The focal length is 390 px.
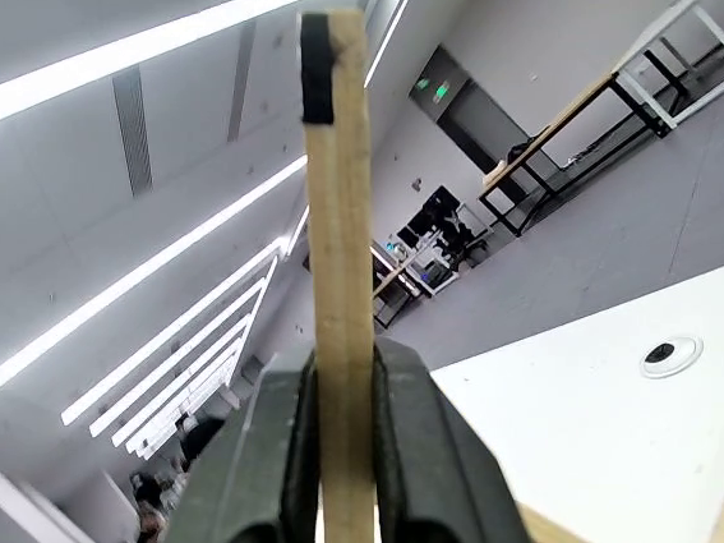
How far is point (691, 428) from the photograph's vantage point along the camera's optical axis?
1.046ft

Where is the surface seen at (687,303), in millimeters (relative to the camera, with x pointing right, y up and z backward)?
(367, -36, -439)

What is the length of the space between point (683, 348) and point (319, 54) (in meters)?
0.48

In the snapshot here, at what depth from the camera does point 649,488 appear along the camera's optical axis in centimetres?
30.6

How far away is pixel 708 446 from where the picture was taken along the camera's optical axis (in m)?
0.29

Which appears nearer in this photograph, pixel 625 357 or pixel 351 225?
pixel 351 225

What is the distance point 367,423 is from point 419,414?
1.7 centimetres

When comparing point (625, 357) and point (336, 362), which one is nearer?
point (336, 362)

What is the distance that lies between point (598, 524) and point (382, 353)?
365 millimetres

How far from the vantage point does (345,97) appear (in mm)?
75

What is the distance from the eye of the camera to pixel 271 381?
0.260 feet

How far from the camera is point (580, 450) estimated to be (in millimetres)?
400

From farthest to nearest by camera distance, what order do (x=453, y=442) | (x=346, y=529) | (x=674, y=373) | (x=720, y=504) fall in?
(x=674, y=373), (x=720, y=504), (x=346, y=529), (x=453, y=442)

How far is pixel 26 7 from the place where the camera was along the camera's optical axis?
61.98 inches

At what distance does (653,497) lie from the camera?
0.30 metres

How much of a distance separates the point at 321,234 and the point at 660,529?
0.36m

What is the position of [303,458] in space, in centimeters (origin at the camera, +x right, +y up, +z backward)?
(-1.0, -3.3, -6.6)

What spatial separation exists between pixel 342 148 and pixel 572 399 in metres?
0.51

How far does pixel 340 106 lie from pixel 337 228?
22 millimetres

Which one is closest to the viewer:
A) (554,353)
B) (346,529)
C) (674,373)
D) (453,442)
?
(453,442)

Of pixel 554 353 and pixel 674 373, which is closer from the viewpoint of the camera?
pixel 674 373

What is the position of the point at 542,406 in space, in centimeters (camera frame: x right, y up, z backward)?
(24.3, -18.3, -51.2)

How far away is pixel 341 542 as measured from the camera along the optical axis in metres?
0.09
